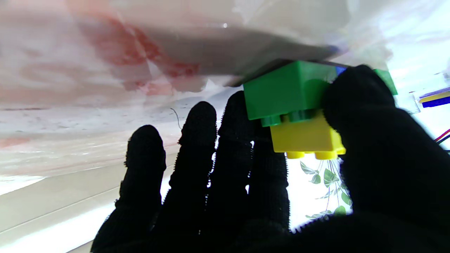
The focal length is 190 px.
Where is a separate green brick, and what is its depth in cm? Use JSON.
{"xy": [285, 92], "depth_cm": 8.2}
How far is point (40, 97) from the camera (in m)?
0.068
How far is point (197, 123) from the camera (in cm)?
9.9
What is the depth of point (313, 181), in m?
0.764
